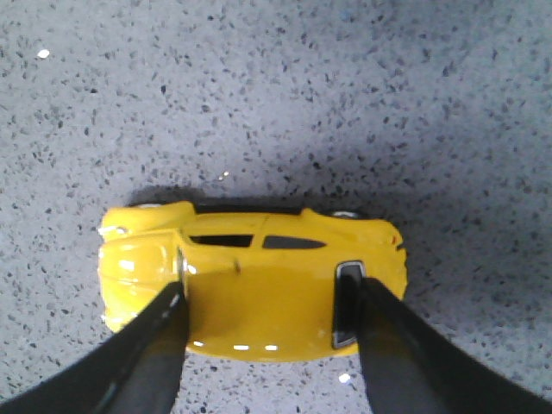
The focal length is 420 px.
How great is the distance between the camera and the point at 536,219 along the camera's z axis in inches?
5.66

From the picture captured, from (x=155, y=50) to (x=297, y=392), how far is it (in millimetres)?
136

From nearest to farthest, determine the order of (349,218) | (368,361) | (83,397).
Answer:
(83,397), (368,361), (349,218)

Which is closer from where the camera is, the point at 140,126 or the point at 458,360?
the point at 458,360

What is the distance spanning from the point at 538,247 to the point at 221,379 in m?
0.124

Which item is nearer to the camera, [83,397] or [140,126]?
[83,397]

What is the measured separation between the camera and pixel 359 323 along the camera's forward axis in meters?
0.113

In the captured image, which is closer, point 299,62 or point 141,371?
point 141,371

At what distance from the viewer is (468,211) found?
0.146m

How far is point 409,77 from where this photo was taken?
0.465 ft

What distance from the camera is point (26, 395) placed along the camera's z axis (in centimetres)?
6.6

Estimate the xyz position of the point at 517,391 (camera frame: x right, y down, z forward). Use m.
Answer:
(0.038, 0.030, 0.067)

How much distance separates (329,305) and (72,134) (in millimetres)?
112

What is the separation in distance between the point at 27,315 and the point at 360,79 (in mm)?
156

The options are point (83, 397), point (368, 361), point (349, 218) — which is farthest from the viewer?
point (349, 218)

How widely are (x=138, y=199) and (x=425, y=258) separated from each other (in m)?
0.106

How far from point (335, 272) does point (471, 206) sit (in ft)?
0.200

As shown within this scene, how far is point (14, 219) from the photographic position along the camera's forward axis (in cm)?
16.5

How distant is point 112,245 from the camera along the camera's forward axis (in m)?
0.129

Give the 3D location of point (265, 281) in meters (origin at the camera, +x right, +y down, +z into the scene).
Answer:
(-0.002, 0.023, 0.114)

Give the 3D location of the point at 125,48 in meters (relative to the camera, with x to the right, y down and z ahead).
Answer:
(-0.052, -0.052, 0.151)

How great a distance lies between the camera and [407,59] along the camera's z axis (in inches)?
5.55

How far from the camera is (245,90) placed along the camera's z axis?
148mm
